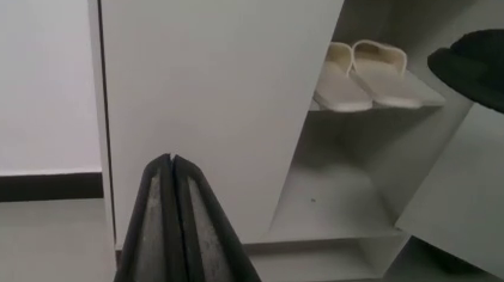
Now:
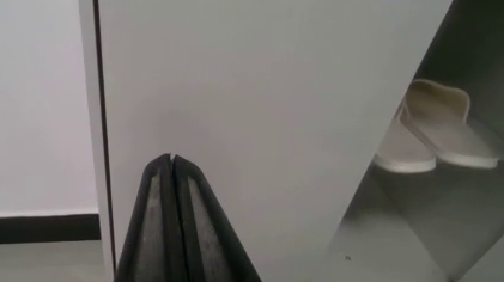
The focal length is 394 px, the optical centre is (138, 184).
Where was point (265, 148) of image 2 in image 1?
[228, 81]
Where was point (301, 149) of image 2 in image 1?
[256, 82]
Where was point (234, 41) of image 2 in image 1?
out of view
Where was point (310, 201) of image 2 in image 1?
[268, 129]
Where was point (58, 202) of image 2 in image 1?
[63, 161]
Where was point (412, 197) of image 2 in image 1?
[369, 150]
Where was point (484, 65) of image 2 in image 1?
[418, 29]
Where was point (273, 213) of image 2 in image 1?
[239, 139]
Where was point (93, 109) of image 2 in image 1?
[98, 45]
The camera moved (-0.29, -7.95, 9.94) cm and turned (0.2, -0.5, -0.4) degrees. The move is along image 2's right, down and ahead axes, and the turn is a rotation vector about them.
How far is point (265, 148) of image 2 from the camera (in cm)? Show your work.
Match in image 1: (228, 81)
Lens distortion: small
With the camera's turn undone = (228, 81) rotated by (-0.2, 0.5, 0.4) degrees = (232, 83)
Shift in y = 83 − 148 = -65 px
Pixels from centre = 83 − 184 = -101 px
Depth = (focal length × move down − pixels from centre × move ahead) ÷ shift = (394 × (-7.95) − (-101) × 9.94) ÷ (-65) = (-3132.3 − (-1003.94)) ÷ (-65) = -2128.36 ÷ (-65) = 32.7 cm
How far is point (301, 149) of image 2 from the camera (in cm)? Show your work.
Match in image 1: (256, 82)
Lens distortion: small
With the camera's turn undone = (256, 82) rotated by (-0.2, 0.5, 0.4) degrees = (260, 84)
Shift in y = 84 − 149 = -65 px
Pixels from centre = 84 − 184 = -100 px
Depth = (focal length × move down − pixels from centre × move ahead) ÷ shift = (394 × (-7.95) − (-100) × 9.94) ÷ (-65) = (-3132.3 − (-994)) ÷ (-65) = -2138.3 ÷ (-65) = 32.9 cm
